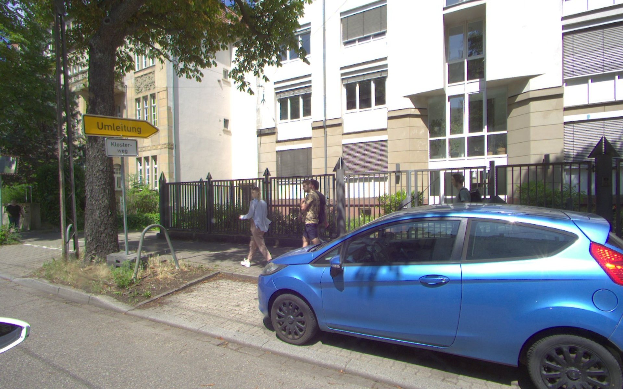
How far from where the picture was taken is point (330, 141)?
49.7 ft

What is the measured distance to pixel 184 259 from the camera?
7.67m

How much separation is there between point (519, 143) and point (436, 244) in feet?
33.1

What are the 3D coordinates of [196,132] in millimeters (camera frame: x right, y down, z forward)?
(-8258, -4652, 22776)

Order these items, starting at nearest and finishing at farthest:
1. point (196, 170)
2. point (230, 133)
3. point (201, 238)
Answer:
point (201, 238) → point (196, 170) → point (230, 133)

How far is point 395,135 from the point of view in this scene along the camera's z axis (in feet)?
44.8

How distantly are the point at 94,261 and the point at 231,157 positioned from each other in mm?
19994

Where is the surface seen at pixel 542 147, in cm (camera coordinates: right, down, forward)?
(811, -177, 1118)

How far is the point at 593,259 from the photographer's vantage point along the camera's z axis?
236cm

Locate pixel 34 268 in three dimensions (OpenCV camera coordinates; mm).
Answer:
(-6588, 1554, 7561)

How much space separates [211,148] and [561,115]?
20814mm

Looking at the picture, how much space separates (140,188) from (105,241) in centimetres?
1616

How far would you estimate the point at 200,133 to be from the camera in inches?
911

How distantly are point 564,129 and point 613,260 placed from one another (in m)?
11.1

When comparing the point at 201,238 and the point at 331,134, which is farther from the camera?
the point at 331,134

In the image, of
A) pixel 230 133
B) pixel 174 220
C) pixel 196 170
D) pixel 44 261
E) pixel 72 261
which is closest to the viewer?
pixel 72 261

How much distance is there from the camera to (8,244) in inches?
449

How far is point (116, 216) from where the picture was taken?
270 inches

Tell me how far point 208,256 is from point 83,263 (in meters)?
2.57

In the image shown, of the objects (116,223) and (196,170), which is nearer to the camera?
(116,223)

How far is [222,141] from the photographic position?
25.1m

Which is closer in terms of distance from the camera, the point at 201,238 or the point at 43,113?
the point at 201,238

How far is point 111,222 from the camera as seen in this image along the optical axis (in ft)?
22.0
